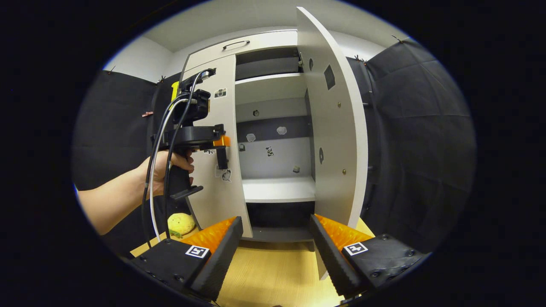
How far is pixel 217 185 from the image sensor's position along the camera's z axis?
350mm

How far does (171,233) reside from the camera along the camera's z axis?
0.353 m

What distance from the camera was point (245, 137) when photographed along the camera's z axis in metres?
0.613

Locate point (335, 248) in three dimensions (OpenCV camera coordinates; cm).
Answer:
(4.4, 7.5, 6.9)

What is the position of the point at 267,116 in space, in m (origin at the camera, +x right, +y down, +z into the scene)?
(-0.028, -0.207, 0.589)

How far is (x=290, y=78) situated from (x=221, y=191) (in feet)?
1.467

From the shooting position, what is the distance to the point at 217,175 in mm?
344

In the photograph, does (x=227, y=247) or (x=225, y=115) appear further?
(x=225, y=115)

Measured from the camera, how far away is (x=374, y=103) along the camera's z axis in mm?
657

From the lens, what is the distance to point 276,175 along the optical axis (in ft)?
2.075

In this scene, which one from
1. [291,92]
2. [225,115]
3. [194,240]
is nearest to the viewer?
[194,240]

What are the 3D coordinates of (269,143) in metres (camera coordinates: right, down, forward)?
(-0.020, -0.070, 0.609)

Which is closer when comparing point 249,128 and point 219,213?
point 219,213

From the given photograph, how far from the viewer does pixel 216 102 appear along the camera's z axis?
312mm

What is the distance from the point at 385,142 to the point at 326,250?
2.949 ft

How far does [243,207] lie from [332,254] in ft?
1.128

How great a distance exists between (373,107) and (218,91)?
883 millimetres

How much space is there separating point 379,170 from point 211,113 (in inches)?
38.37

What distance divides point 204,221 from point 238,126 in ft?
1.557

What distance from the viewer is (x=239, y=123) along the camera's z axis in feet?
1.980

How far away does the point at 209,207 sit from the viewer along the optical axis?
363 mm

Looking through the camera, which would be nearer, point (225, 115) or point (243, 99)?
point (225, 115)

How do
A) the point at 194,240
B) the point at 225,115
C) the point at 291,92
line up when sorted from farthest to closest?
the point at 291,92
the point at 225,115
the point at 194,240
